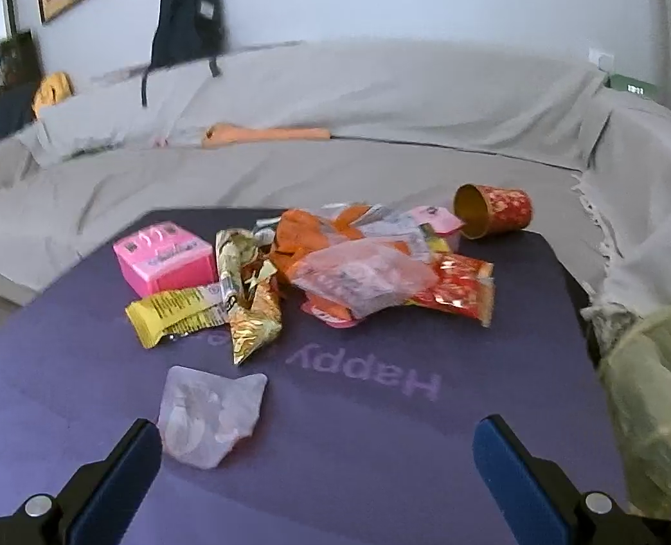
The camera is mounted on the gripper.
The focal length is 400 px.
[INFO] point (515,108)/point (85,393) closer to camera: Point (85,393)
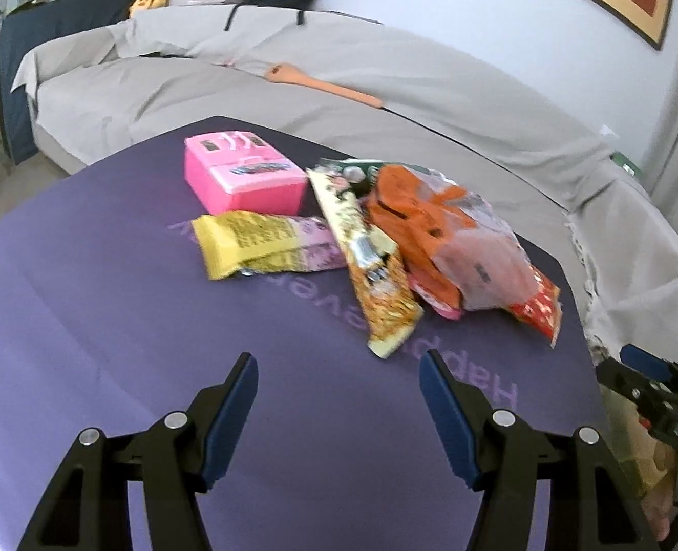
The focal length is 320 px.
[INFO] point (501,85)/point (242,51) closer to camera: Point (501,85)
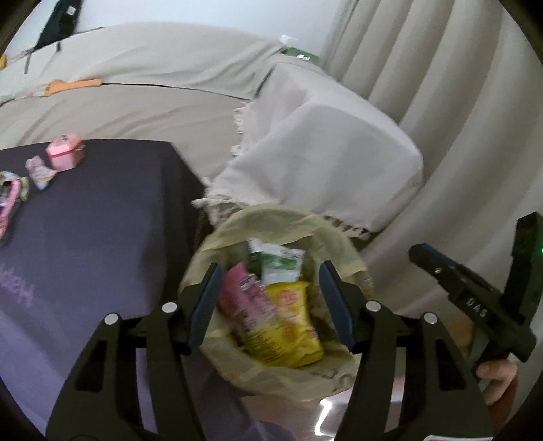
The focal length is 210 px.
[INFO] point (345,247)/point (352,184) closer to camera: Point (345,247)
